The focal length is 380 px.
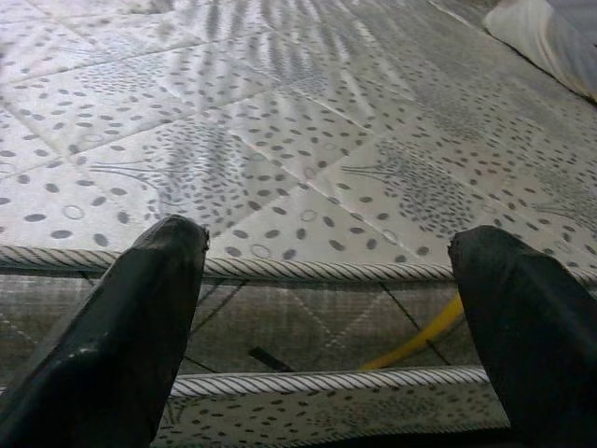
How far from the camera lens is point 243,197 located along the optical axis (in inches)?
9.13

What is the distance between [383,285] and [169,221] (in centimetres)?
14.7

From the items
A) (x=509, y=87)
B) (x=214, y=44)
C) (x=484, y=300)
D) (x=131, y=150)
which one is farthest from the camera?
(x=509, y=87)

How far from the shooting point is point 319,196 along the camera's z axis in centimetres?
24.7

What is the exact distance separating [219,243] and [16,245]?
0.093 meters

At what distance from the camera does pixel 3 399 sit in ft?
0.163

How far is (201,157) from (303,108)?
11.7 centimetres

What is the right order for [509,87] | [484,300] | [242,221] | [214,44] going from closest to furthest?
[484,300] → [242,221] → [214,44] → [509,87]

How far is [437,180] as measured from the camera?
291 millimetres

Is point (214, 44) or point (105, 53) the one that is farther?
point (214, 44)

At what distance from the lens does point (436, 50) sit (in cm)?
54.8

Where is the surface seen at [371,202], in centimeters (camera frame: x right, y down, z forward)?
(4.8, -1.2, 25.5)

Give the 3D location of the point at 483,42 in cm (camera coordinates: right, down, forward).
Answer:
(32.0, -30.8, 65.8)

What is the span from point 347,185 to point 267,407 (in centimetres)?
15.8

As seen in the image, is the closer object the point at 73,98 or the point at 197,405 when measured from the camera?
the point at 197,405

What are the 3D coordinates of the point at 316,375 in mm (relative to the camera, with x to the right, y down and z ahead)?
(9, 90, 217)

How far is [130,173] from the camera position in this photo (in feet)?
0.743

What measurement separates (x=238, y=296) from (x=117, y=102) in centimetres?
18.4

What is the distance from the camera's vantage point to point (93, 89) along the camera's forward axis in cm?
28.5

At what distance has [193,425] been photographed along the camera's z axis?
0.820ft

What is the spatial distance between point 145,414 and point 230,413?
203mm

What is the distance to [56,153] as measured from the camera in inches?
8.88

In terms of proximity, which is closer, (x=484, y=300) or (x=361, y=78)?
(x=484, y=300)
